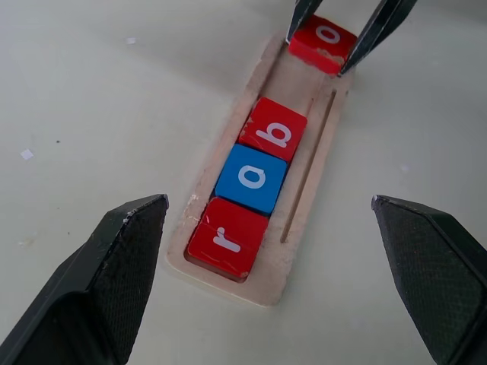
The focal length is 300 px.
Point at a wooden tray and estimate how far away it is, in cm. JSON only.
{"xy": [281, 77], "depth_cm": 18.9}
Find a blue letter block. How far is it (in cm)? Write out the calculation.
Position in the image: (251, 179)
Endpoints: (223, 168), (279, 189)
Apparent size = √((279 - 223)² + (189 - 168)²) = 60 px
Real size ≈ 3.0 cm
Distance from the camera = focal length × real size / apparent size = 300 × 3.0 / 60 = 15.0 cm
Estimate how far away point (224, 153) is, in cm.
16.1
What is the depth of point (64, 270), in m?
0.062
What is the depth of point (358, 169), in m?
0.173
